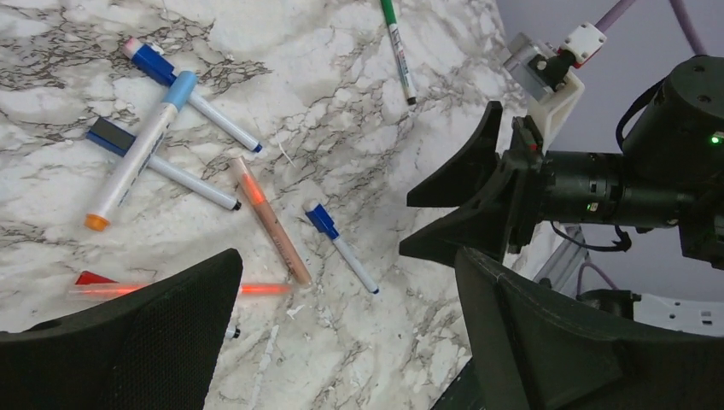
1. In this image, which is closer: pixel (x=627, y=285) or the peach pen located at (x=271, y=222)?
the peach pen located at (x=271, y=222)
2. What distance separates the green pen located at (x=398, y=46) from the camera?
approx. 45.7 centimetres
3. Checking: how far is the light-blue marker located at (x=141, y=149) from my camera right now?
approx. 22.8 centimetres
4. How far back from the lens is the blue-capped pen located at (x=341, y=248)?
approx. 34.3 centimetres
5. Can you tell how far pixel (x=518, y=291) is from the camera?
approx. 9.5 centimetres
